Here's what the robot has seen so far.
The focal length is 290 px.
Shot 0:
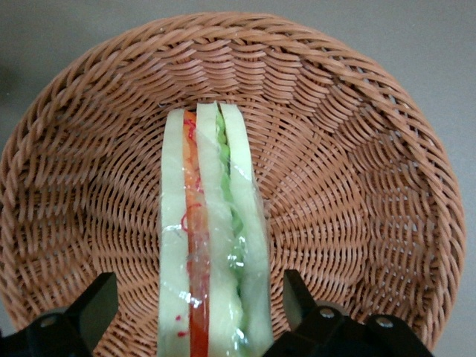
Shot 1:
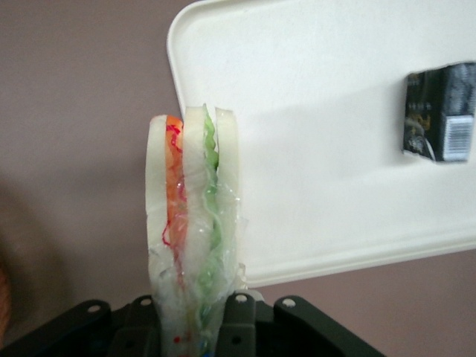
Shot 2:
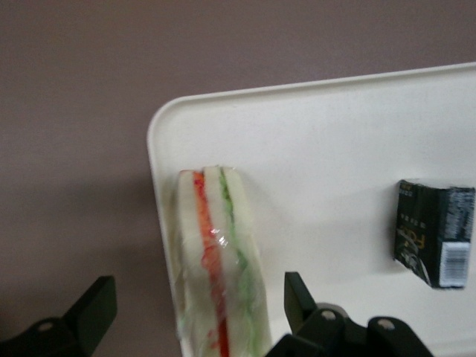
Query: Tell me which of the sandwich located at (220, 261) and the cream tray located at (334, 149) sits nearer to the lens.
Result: The sandwich
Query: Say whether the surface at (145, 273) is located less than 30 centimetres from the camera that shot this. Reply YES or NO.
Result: YES
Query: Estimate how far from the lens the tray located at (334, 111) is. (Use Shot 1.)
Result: 26.9 centimetres
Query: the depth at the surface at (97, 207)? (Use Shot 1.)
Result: 29.3 centimetres
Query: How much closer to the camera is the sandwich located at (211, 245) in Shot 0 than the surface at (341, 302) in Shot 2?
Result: 13.3 centimetres
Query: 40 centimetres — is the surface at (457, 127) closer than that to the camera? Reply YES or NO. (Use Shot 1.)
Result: YES
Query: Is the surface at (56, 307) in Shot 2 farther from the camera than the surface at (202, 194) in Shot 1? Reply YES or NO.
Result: YES
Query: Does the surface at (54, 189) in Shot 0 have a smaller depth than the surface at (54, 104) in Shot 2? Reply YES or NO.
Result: YES
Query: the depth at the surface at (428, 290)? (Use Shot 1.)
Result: 31.4 centimetres
